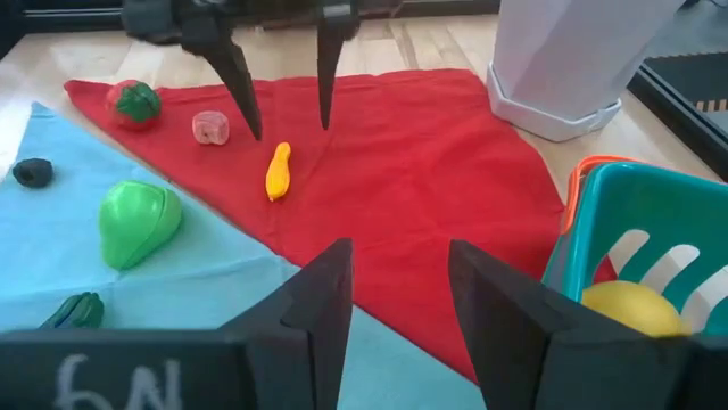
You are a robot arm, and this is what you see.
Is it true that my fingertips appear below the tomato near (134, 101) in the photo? yes
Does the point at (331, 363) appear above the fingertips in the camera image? no
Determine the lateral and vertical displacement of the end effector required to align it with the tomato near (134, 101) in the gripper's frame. left 216 mm, up 25 mm
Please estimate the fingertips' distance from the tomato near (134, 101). 326 mm
